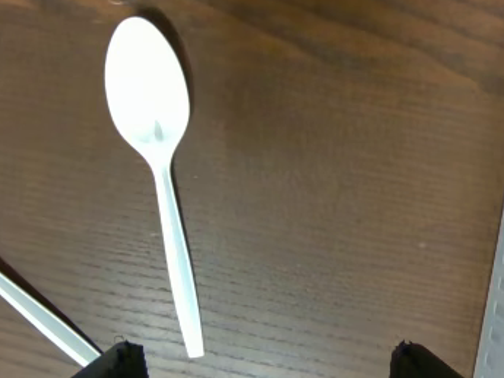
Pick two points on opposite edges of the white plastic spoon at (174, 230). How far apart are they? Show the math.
Actual span ≈ 17.2 cm
Opposite edges: (132, 16), (200, 357)
Span in pixels = sqrt((200 - 132)^2 + (357 - 16)^2) = 348 px
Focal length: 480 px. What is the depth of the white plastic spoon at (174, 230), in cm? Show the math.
Distance from the camera = focal length * actual span / span in pixels = 480 * 17.2 / 348 = 23.7 cm
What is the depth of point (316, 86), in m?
0.235
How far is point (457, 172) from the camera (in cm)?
24.5
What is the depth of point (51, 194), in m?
0.234
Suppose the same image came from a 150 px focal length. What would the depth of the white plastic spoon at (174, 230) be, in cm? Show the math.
Distance from the camera = focal length * actual span / span in pixels = 150 * 17.2 / 348 = 7.4 cm
